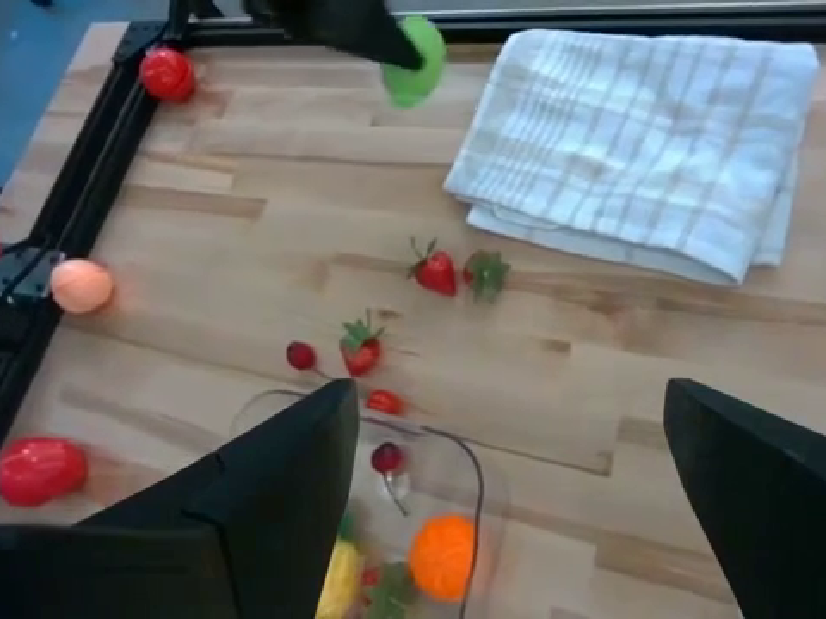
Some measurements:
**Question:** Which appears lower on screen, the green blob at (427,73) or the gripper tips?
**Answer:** the gripper tips

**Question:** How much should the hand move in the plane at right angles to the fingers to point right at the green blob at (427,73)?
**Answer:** 4.4 centimetres to the left and 7.4 centimetres up

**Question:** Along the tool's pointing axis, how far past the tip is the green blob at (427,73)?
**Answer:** 34.7 centimetres

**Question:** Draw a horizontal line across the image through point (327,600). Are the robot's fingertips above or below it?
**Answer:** above

